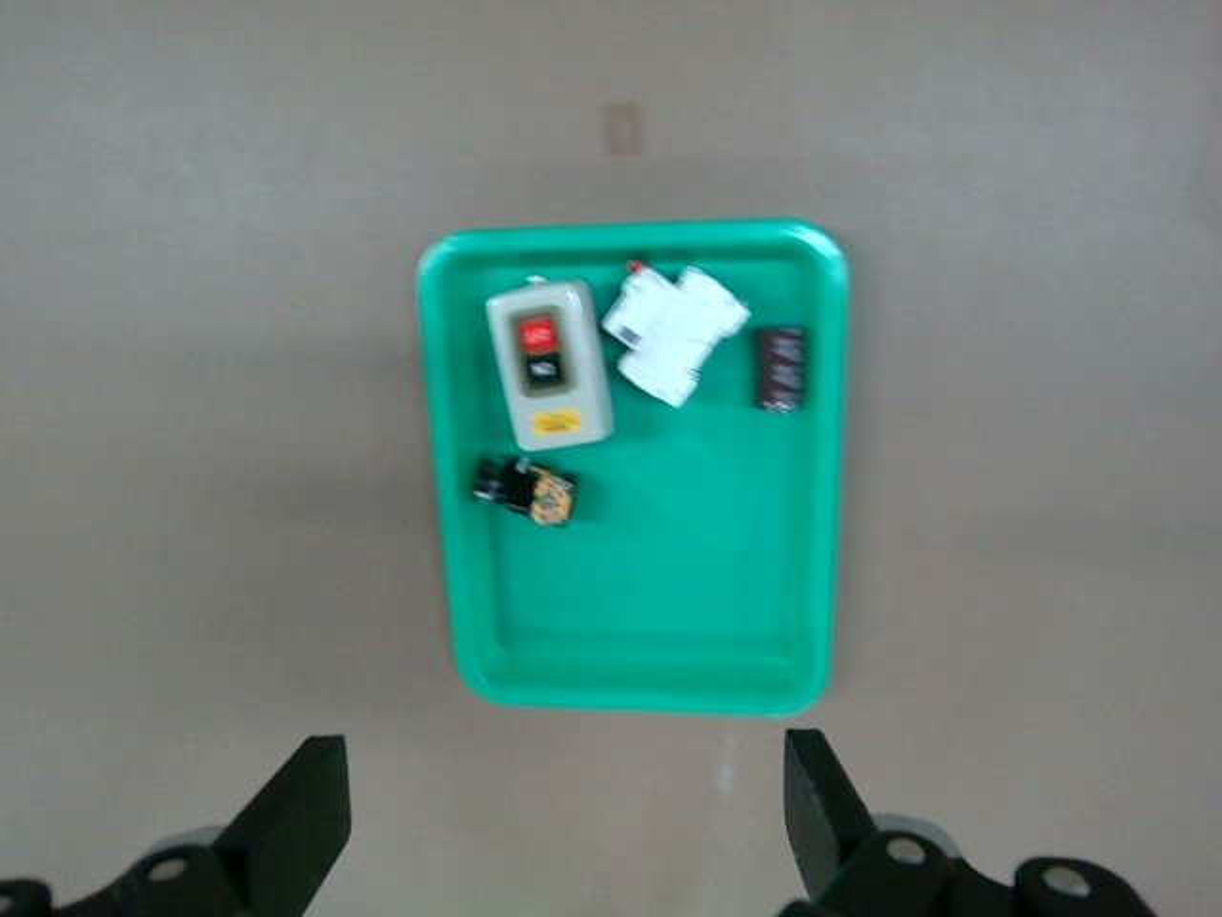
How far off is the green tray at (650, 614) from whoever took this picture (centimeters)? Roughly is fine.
The depth is 54 centimeters.
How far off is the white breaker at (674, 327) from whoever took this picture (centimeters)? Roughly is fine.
The depth is 44 centimeters.
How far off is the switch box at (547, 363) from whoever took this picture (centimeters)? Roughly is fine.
The depth is 44 centimeters.
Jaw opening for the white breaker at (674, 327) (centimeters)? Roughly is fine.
Best guess: 6 centimeters.
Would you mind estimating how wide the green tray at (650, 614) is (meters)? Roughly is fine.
The green tray at (650, 614): about 0.26 meters.
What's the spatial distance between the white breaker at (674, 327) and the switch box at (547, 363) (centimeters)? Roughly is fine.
~8 centimeters
